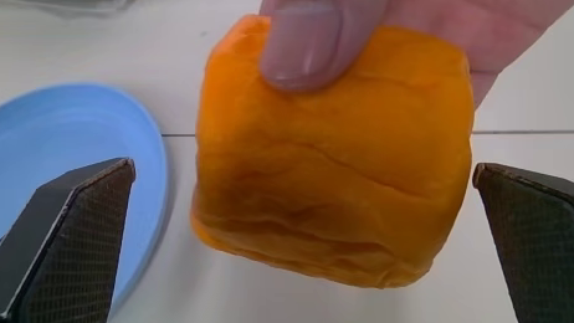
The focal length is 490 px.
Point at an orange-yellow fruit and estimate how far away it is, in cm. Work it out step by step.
Location: (334, 157)
Opposite edges: (196, 141), (470, 165)
Span in the image = sqrt((470 - 196)^2 + (165 - 141)^2) = 275 px
Real span ≈ 5.3 cm
Distance = focal length * real span / span in the image = 490 * 5.3 / 275 = 9.4 cm
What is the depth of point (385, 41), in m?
0.096
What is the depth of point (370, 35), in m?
0.088
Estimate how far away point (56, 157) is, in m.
0.326
